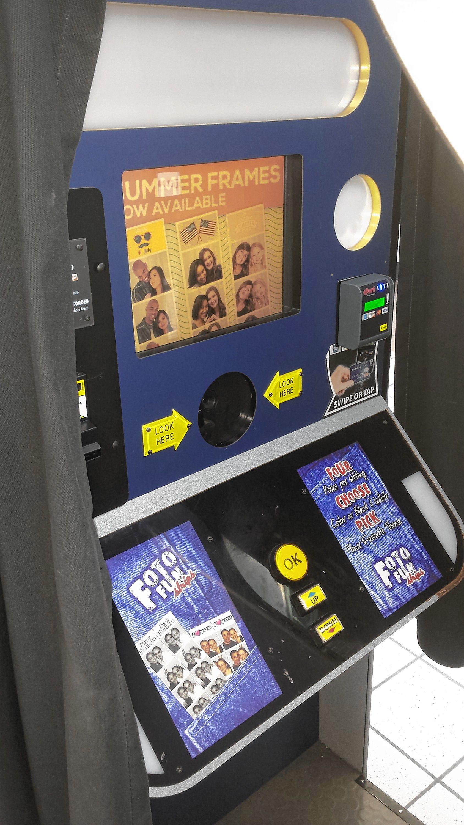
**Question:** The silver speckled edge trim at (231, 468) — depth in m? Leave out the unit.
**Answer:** 1.63

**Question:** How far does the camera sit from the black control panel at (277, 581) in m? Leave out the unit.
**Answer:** 1.62

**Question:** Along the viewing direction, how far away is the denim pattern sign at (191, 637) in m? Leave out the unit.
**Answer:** 1.52

